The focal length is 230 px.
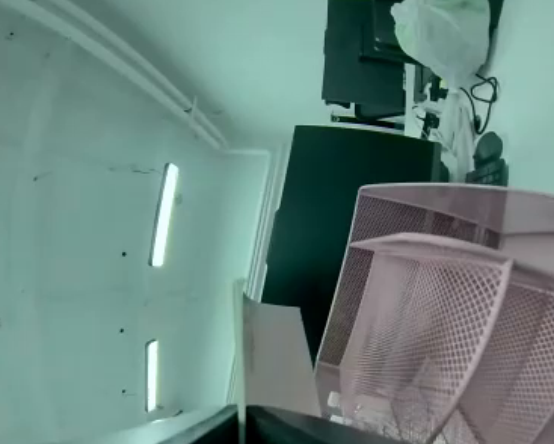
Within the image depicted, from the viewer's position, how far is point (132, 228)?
247.3cm

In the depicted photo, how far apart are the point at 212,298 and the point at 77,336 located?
1891 millimetres

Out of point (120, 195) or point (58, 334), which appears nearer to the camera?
point (58, 334)

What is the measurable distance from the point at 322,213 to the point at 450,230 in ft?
0.830

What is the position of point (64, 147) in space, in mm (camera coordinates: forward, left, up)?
(1598, 1850, 811)

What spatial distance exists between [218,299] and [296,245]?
3.013m

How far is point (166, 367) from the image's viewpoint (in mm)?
2921

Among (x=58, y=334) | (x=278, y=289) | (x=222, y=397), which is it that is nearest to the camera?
(x=278, y=289)

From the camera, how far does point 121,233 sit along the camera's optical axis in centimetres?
231.2

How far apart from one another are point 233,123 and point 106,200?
2.031m

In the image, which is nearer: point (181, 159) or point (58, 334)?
point (58, 334)

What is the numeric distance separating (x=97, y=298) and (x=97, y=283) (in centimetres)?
17.5

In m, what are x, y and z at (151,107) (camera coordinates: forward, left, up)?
(2.555, 1.461, 1.475)

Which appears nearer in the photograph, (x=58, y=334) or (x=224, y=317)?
(x=58, y=334)

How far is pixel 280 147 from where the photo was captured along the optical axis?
11.703ft

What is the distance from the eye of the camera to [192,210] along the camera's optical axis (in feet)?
11.022

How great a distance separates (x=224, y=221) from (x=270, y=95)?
1737 millimetres

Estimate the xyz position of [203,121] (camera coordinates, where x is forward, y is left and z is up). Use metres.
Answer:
(2.763, 0.875, 1.277)

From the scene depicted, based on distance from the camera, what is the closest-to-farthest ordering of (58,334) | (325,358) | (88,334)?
(325,358) → (58,334) → (88,334)

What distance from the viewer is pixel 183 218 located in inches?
127.70

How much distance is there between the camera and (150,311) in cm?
269.4

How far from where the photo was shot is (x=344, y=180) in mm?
482

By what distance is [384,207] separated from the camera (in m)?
0.388
